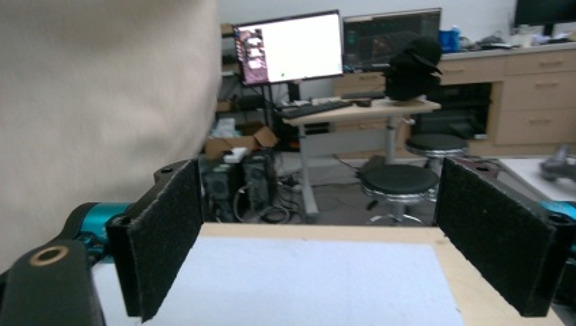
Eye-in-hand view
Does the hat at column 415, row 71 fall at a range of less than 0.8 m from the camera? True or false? false
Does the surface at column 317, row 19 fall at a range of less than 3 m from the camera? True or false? true
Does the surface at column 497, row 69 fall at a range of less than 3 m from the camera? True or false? true
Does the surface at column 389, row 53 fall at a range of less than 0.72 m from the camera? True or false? false
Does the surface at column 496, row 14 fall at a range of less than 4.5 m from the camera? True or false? true
